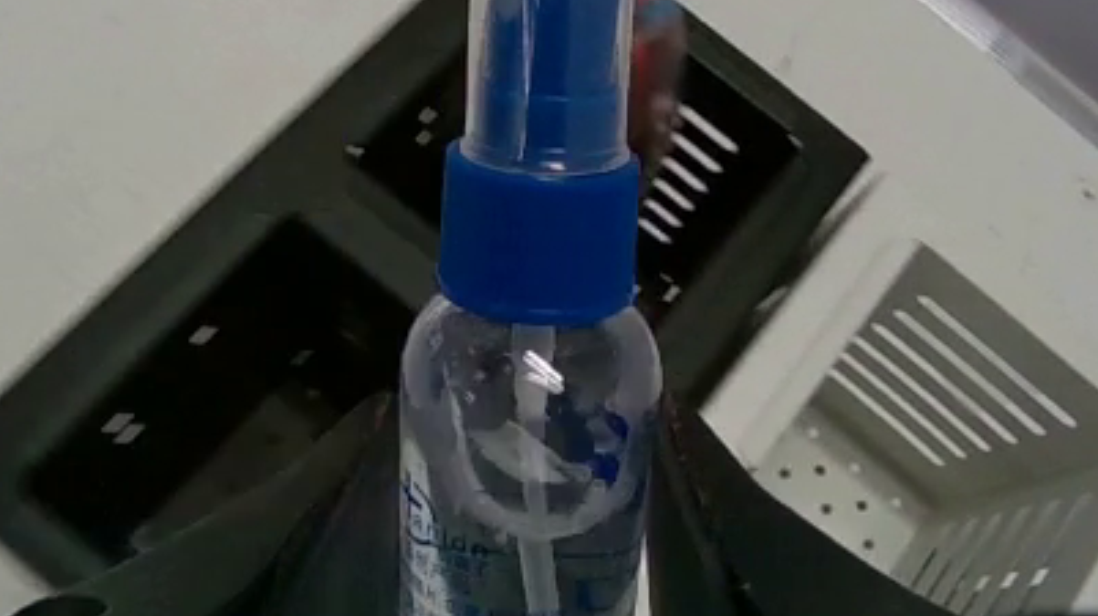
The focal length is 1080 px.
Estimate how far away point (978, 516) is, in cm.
31.3
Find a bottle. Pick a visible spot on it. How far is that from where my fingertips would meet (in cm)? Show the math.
Where the fingertips would meet: pixel (527, 420), depth ~ 14.9 cm
Bottle: pixel (532, 379), depth ~ 12.4 cm
Ahead = object depth - fingertip depth = 12.4 - 14.9 = -2.5 cm
Right of the fingertips ~ 0.2 cm
Down from the fingertips ~ -0.8 cm
Total distance = sqrt(ahead**2 + right**2 + down**2) = sqrt((-2.5)**2 + 0.2**2 + (-0.8)**2) = 2.6 cm
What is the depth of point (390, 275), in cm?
22.7
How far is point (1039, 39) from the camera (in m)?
0.467
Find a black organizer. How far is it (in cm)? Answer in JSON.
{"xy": [264, 318], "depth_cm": 26.0}
